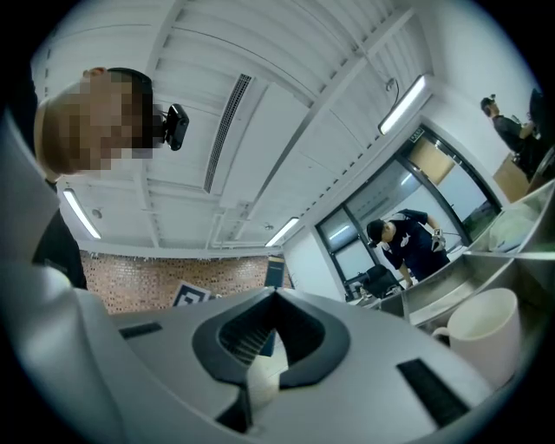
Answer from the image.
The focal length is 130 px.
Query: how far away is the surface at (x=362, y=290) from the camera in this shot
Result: Approx. 1.50 metres.
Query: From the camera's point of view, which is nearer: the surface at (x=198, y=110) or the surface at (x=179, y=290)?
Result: The surface at (x=179, y=290).
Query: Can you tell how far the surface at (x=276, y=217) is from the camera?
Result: Approx. 3.29 metres.
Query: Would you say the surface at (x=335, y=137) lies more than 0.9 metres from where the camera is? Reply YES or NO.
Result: YES.
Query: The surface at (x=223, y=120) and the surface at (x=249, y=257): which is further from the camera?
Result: The surface at (x=249, y=257).
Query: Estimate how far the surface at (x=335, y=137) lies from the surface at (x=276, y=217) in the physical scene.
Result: Approx. 2.17 metres.
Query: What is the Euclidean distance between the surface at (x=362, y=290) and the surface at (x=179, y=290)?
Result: Approx. 2.04 metres.
